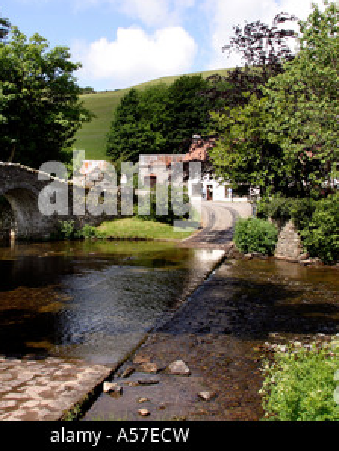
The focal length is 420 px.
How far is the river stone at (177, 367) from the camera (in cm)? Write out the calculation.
Opposite edges: (167, 368), (190, 371)
Physical span: about 37.7 cm
Apparent span = sqrt((190 - 167)^2 + (371 - 368)^2) = 23 px
Depth = focal length * physical span / apparent span = 420 * 37.7 / 23 = 688.4 cm
